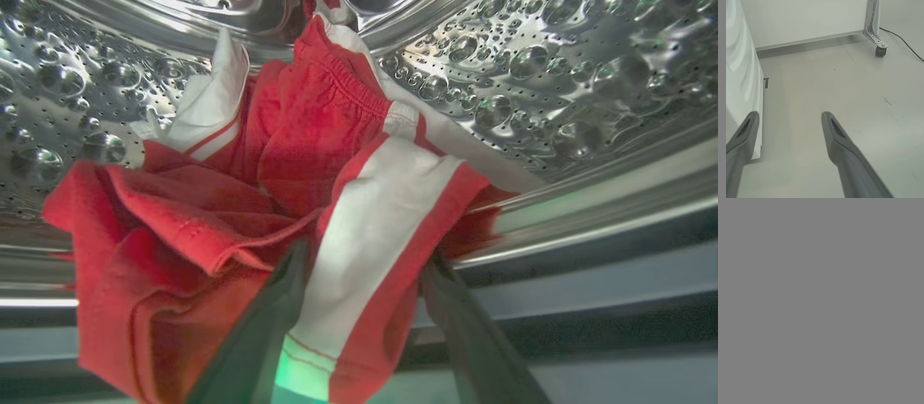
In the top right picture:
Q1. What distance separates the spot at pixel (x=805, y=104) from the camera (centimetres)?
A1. 59.7 cm

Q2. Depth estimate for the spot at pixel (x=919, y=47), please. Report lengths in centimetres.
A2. 88.4 cm

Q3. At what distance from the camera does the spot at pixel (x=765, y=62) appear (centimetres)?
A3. 84.5 cm

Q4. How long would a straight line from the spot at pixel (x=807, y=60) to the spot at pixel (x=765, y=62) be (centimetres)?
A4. 23.0 cm

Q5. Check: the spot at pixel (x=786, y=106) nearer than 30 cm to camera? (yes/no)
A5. no

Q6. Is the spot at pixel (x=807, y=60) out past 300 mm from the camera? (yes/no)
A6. yes

